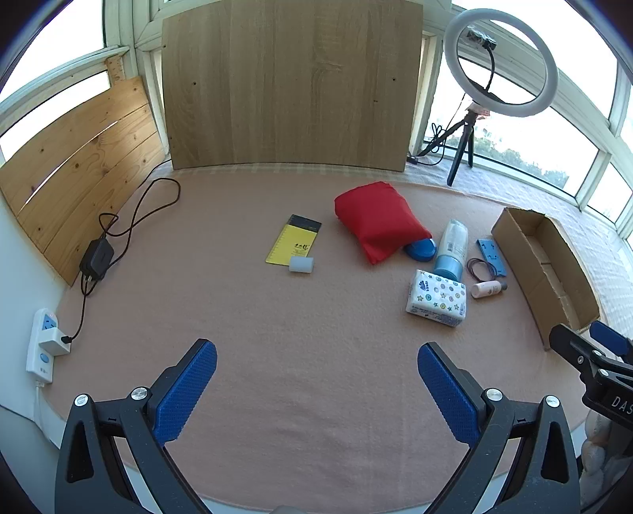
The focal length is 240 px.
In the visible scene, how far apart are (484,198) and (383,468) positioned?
1.860ft

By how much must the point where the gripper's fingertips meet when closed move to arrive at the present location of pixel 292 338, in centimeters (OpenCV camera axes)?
(-2.7, 4.1, 13.0)

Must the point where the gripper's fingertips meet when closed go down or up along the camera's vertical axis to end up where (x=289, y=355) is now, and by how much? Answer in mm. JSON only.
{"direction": "down", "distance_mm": 57}

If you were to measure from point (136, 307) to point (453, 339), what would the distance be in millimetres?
423

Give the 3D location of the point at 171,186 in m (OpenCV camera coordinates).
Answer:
(-0.321, -0.185, 0.444)

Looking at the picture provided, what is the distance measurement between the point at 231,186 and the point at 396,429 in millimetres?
475

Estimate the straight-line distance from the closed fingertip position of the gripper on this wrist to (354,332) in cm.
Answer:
14.7

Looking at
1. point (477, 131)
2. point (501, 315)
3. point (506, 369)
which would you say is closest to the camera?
point (506, 369)

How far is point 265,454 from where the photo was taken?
18.2 centimetres

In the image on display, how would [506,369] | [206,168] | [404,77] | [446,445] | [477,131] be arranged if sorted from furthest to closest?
[477,131]
[206,168]
[404,77]
[506,369]
[446,445]

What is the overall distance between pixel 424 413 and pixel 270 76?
0.592m

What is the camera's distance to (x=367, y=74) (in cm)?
35.3

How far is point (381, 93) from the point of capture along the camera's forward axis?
1.239 ft

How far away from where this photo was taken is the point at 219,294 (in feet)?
0.957

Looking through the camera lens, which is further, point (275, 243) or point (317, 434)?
point (275, 243)

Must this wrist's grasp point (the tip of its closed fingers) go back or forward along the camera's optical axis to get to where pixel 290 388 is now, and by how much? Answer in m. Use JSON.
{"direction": "forward", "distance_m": 0.096}

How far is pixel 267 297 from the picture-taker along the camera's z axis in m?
0.292

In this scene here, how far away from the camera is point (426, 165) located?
524 mm

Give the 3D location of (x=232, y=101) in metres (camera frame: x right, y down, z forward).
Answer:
(-0.176, -0.348, 0.394)

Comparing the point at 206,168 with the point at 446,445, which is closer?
the point at 446,445

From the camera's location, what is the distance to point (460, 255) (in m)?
0.306

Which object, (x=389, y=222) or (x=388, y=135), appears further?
(x=388, y=135)

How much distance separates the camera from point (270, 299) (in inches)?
11.44

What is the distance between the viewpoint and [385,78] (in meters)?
0.354

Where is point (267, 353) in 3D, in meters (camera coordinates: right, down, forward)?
(-0.054, 0.090, 0.249)

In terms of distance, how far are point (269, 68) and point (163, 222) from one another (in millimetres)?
360

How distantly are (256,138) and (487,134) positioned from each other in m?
0.660
